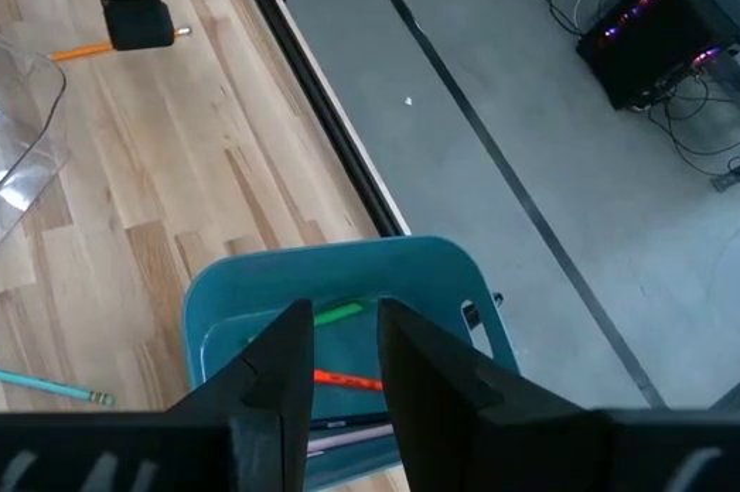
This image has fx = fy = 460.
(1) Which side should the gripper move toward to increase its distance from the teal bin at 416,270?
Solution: Left
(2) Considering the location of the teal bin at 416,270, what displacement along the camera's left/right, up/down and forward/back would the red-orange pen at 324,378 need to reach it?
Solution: Right 9.5 cm, then up 10.8 cm, then forward 0.8 cm
